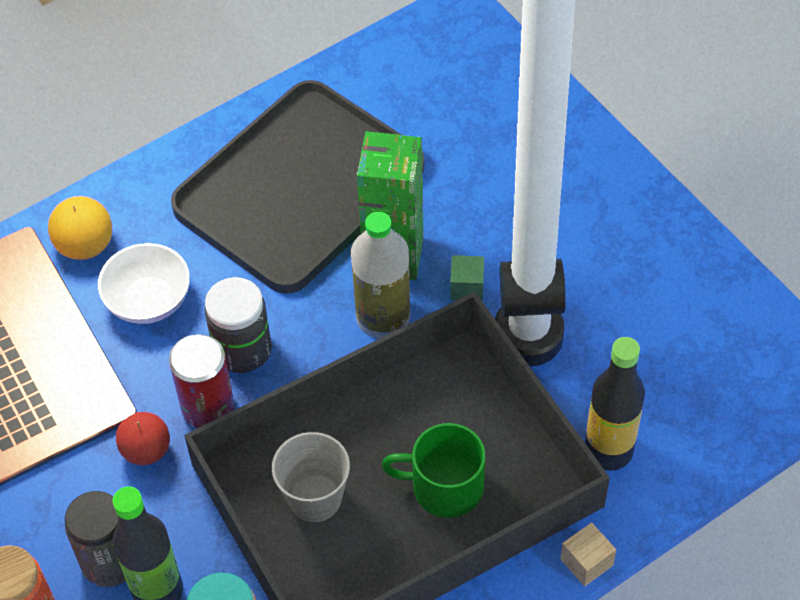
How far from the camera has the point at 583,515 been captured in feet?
6.596

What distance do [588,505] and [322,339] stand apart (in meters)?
0.408

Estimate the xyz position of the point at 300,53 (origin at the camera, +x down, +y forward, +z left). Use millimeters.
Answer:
(-483, 3342, 195)

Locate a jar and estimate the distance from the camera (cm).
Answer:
[239, 323], 204.5 cm

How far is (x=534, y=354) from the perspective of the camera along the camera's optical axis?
210.8cm

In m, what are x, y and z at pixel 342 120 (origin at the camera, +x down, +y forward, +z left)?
(-0.248, 2.358, 0.080)

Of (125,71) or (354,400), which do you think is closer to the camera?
(354,400)

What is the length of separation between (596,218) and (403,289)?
0.320 m

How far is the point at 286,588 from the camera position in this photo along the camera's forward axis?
197.3 centimetres

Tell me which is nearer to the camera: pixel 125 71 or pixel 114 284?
pixel 114 284

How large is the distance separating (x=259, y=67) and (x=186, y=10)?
8.54 inches

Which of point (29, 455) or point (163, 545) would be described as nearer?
point (163, 545)

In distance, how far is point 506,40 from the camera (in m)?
2.437

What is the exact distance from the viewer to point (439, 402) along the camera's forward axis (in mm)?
2106

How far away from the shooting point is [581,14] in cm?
338.3

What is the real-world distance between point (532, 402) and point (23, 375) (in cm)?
63.5

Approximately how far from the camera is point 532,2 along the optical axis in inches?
66.00

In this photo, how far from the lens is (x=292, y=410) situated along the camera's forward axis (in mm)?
2083
